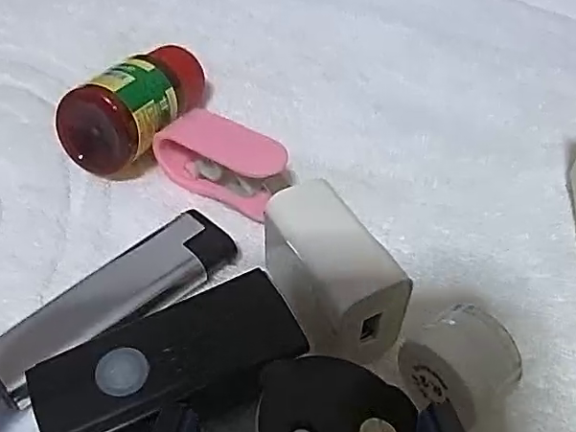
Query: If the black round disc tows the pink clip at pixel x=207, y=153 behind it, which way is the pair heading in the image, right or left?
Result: right
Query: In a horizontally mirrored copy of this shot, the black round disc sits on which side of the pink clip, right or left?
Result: left
